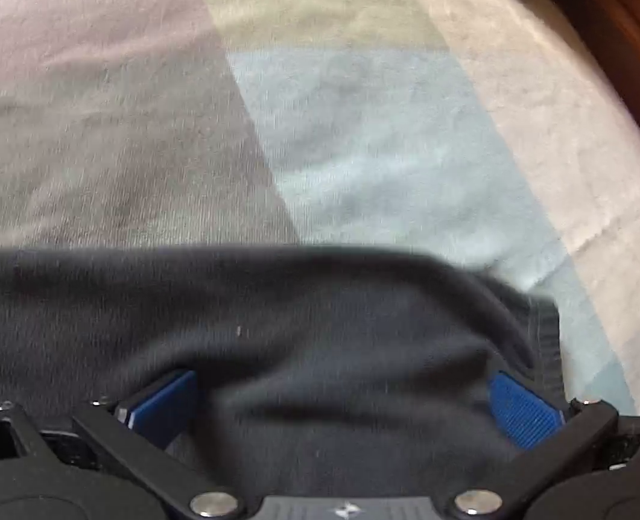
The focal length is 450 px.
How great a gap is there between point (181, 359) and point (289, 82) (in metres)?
0.145

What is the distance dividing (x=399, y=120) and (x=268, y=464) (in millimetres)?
186

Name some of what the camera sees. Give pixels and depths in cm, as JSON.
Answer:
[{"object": "dark fabric", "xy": [339, 353], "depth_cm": 16.7}, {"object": "pastel patchwork bedsheet", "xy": [290, 99], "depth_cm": 21.2}]

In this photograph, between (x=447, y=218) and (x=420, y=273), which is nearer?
(x=420, y=273)

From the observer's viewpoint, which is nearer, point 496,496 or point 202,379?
point 496,496

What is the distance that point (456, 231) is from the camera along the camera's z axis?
8.85 inches

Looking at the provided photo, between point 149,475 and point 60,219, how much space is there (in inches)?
4.54

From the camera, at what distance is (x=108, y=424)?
0.270 ft

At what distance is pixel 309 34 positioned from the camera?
23.6 cm

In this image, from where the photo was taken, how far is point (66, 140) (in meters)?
0.158

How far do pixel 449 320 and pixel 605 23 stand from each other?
0.503 meters

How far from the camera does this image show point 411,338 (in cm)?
18.0

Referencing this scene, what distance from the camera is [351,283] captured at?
17.9 centimetres

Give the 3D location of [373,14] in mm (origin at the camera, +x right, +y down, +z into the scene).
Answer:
(33, -165, 270)

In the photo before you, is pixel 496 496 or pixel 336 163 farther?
pixel 336 163

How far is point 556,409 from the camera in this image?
0.319 feet

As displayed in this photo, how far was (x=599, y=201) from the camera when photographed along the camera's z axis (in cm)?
30.1

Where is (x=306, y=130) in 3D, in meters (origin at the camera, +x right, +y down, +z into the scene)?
(-0.007, -0.062, 0.209)
